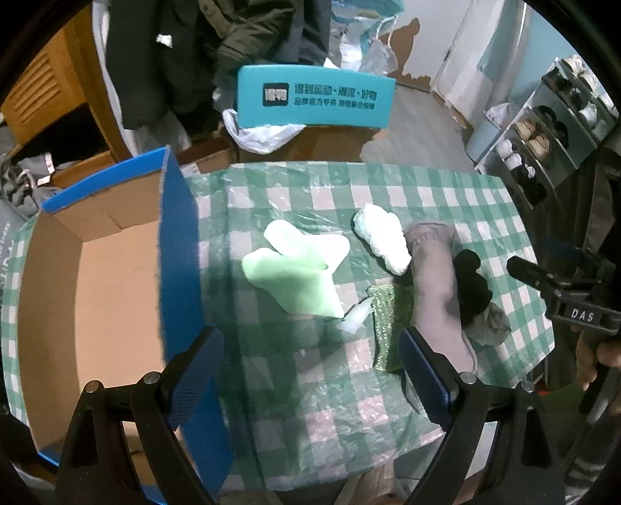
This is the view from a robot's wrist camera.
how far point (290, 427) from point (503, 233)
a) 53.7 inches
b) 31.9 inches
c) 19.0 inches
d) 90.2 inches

c) 19.0 inches

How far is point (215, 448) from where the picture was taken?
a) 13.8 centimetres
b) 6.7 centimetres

a) 13.8 centimetres

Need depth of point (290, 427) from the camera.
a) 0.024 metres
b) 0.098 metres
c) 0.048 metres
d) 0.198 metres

d) 0.198 metres

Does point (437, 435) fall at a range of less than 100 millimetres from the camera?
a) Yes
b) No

b) No

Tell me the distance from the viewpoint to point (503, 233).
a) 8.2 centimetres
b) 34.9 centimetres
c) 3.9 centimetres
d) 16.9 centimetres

b) 34.9 centimetres

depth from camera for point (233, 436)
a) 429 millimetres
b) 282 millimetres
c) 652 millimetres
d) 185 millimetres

d) 185 millimetres

